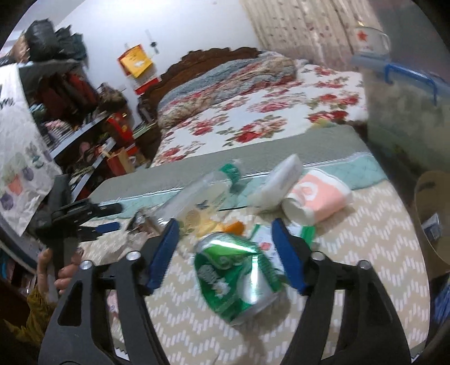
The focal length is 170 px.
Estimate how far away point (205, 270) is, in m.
0.173
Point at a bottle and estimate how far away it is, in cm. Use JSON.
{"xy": [202, 198], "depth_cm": 26.4}
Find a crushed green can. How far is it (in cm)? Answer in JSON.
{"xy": [239, 282], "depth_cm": 14.7}
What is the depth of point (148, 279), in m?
0.064
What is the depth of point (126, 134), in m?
1.857
